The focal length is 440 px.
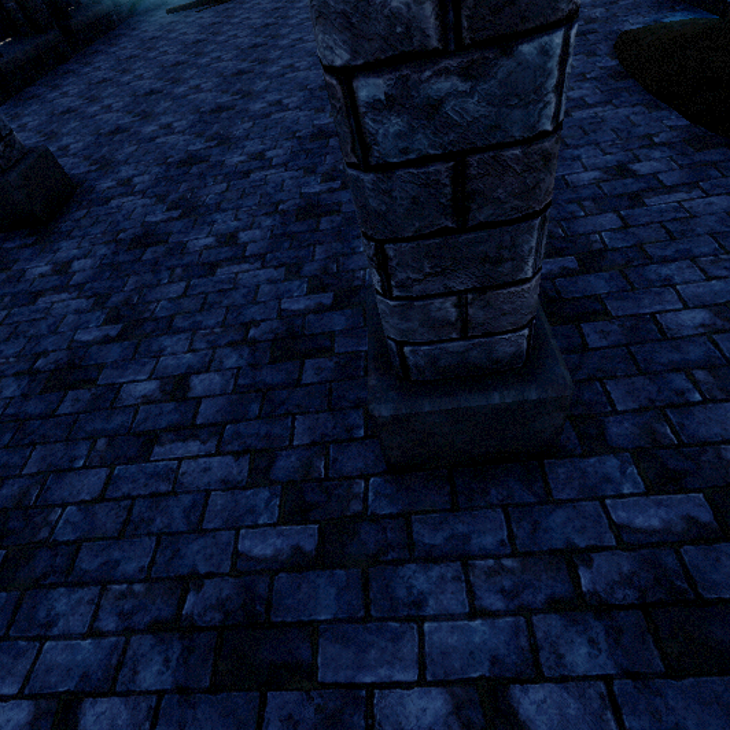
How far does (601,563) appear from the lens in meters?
1.59

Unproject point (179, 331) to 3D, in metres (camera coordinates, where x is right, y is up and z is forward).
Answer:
(-1.22, 0.23, 2.89)

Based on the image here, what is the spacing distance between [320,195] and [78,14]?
11.8 m

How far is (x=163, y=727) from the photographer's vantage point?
1.54 metres

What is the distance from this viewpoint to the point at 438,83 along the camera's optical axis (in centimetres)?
86

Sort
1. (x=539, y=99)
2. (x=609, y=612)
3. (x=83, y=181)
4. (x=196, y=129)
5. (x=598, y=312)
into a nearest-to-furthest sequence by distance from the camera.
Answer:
(x=539, y=99), (x=609, y=612), (x=598, y=312), (x=83, y=181), (x=196, y=129)

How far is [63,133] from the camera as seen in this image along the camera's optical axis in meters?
6.31

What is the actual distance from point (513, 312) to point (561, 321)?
3.76 ft

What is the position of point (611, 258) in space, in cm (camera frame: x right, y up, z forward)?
(146, 63, 256)

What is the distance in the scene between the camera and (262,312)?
2854mm

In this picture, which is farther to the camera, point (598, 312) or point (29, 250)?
point (29, 250)

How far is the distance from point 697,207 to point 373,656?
309cm

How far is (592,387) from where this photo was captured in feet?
6.72

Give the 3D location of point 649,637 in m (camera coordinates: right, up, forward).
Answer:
(0.92, -0.87, 1.44)

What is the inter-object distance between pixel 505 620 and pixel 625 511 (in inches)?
24.4

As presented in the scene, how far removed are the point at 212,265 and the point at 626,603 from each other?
10.3 ft

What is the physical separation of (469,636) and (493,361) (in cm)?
94

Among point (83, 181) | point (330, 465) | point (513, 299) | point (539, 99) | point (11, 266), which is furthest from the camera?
point (83, 181)

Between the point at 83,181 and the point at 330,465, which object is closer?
the point at 330,465

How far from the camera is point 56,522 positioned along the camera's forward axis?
2.14m

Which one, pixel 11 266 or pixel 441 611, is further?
pixel 11 266

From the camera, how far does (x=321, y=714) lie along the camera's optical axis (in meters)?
1.48

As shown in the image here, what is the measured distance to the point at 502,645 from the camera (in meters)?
1.50
